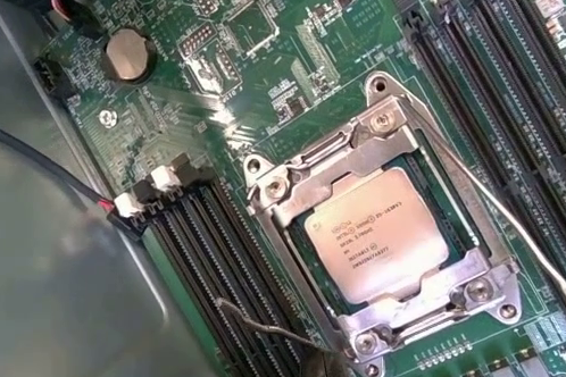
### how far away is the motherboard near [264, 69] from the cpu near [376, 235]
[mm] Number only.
77

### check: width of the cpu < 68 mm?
Yep.

